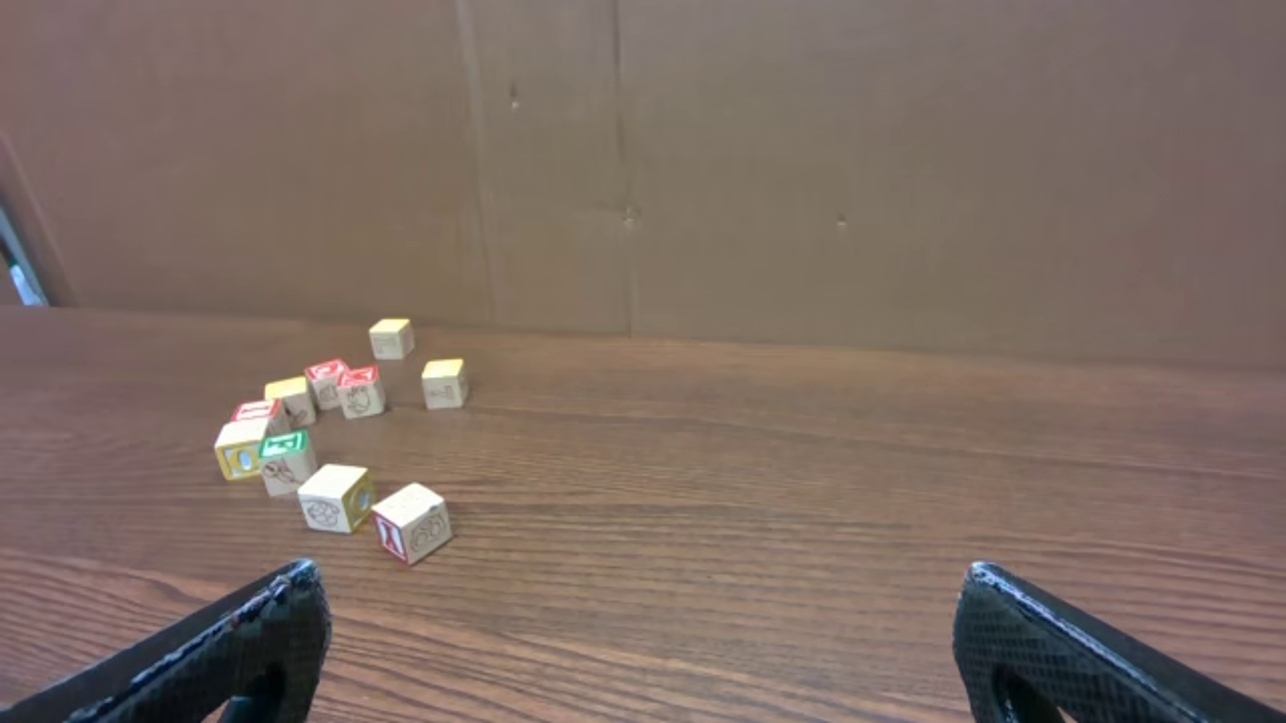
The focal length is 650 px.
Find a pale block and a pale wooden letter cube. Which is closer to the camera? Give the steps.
Pale block: at (288, 458), depth ≈ 42.8 cm
Pale wooden letter cube: at (412, 521), depth ≈ 36.3 cm
Comparison: 36.3 < 42.8
Closer: pale wooden letter cube
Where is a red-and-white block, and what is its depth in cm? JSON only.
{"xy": [358, 382], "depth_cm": 51.8}
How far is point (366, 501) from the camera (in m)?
0.41
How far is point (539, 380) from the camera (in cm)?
57.6
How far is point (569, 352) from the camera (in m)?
0.63
